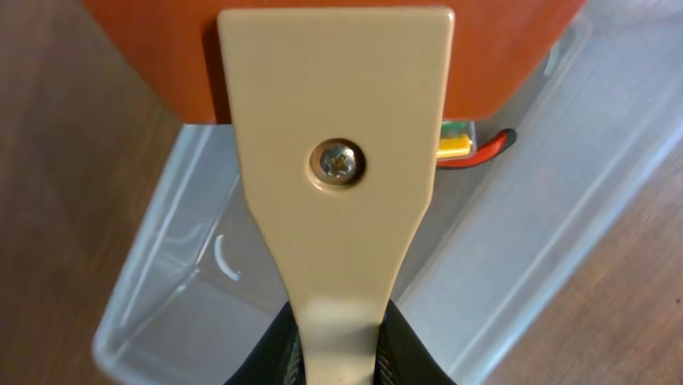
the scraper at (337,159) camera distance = 2 inches
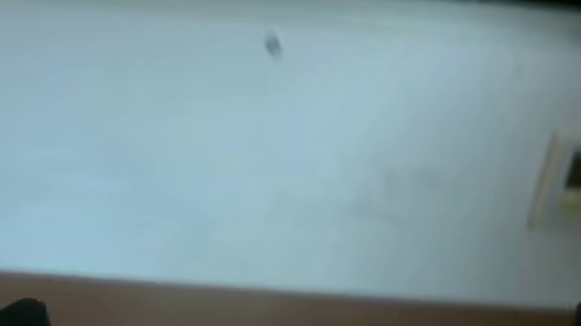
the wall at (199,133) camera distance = 25 inches
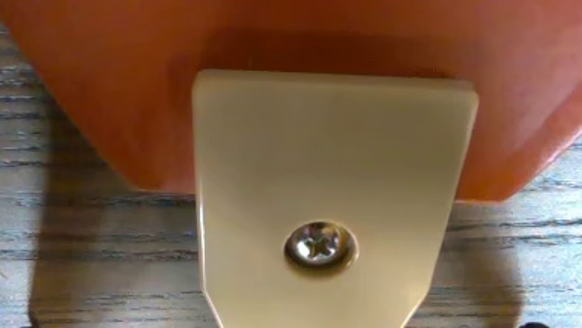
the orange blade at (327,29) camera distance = 2 inches
